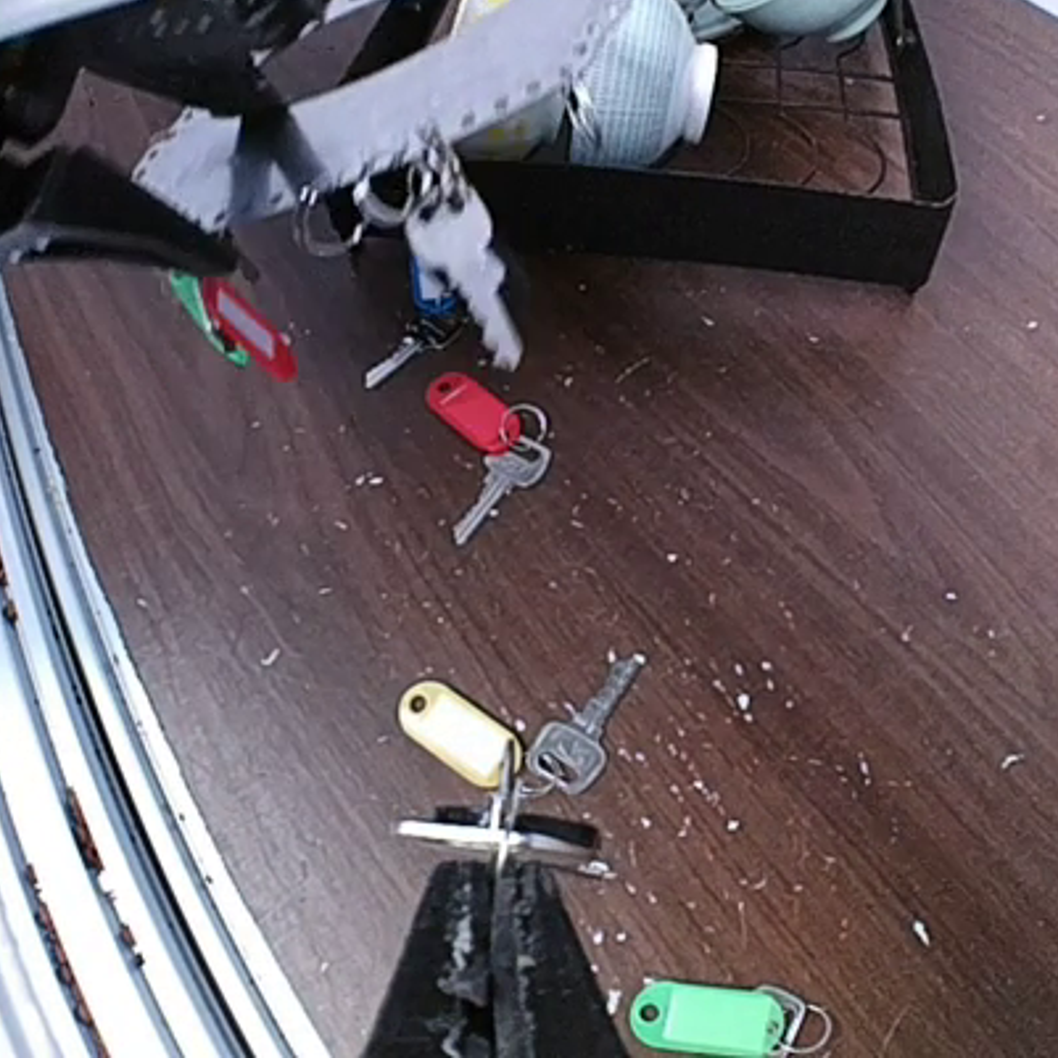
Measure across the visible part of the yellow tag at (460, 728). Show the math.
Actual size ≈ 2.2 cm
Edges: (438, 759), (476, 708)
Apparent size = sqrt((476 - 438)^2 + (759 - 708)^2) = 64 px
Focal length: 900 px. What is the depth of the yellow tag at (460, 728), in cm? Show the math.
Depth = focal length * actual size / apparent size = 900 * 2.2 / 64 = 30.9 cm
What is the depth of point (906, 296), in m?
0.38
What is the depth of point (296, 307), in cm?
42.8
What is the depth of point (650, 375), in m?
0.38
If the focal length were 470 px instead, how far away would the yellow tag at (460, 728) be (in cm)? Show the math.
Depth = focal length * actual size / apparent size = 470 * 2.2 / 64 = 16.2 cm
